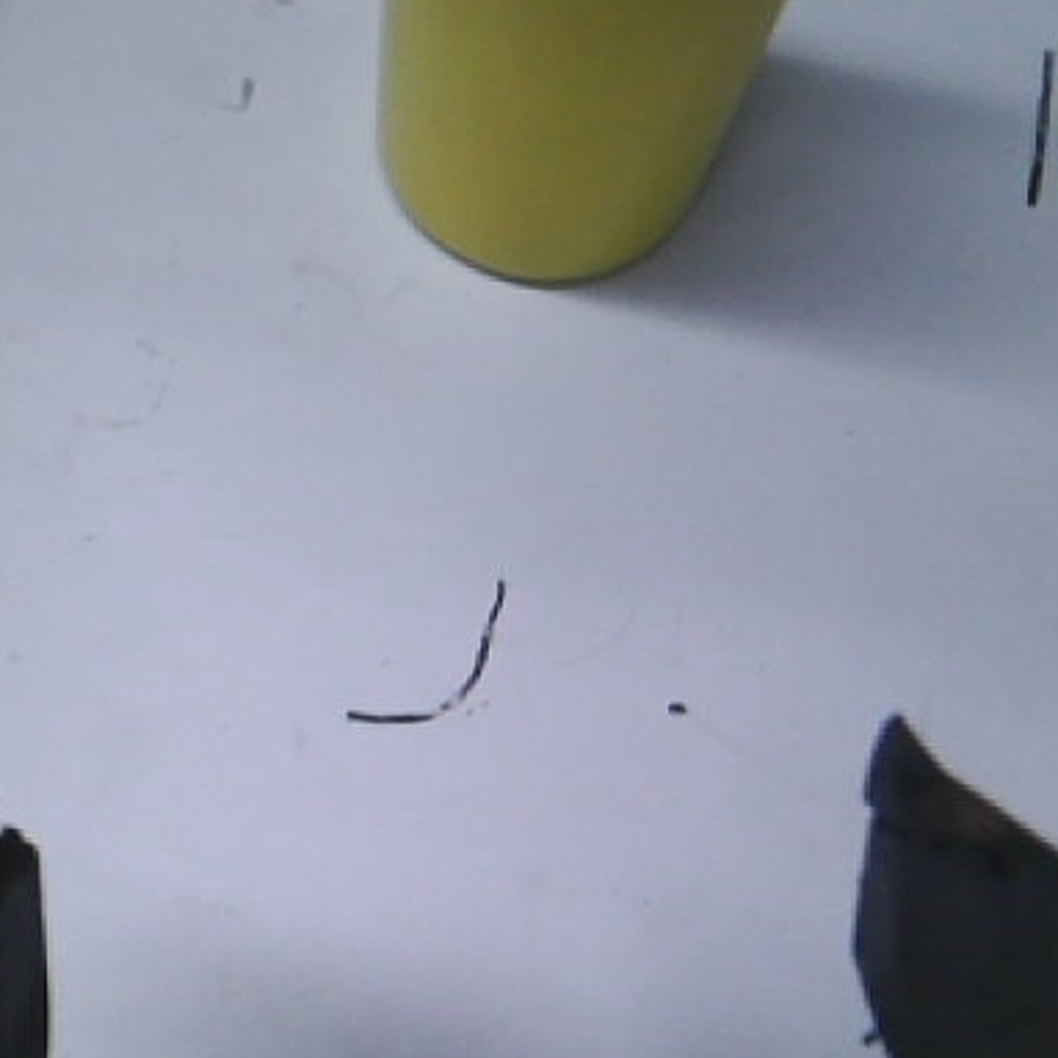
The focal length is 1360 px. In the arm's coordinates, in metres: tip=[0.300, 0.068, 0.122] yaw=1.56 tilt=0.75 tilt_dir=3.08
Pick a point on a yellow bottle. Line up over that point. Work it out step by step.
Yellow bottle: pixel (578, 23)
Spot straight below the gripper: (420, 967)
Offset right in the picture ≈ 0.022 m
Offset up in the picture ≈ 0.115 m
Picture right, in the arm's axes = (cos(yaw), sin(yaw)) = (cos(1.56), sin(1.56)) = (0.011, 1.000)
Picture up, in the arm's axes = (-sin(yaw), cos(yaw)) = (-1.000, 0.011)
Move = offset right · picture right + offset up · picture up = 0.022 · (0.011, 1.000) + 0.115 · (-1.000, 0.011) = (-0.115, 0.023) m
Goal = tip + move = (0.300, 0.068) + (-0.115, 0.023) = (0.185, 0.091) m
Length of the move = √((-0.115)² + 0.023²) = 0.117 m
Lined up before moving (within 0.02 m)? 0.117 ≥ 0.02, so no
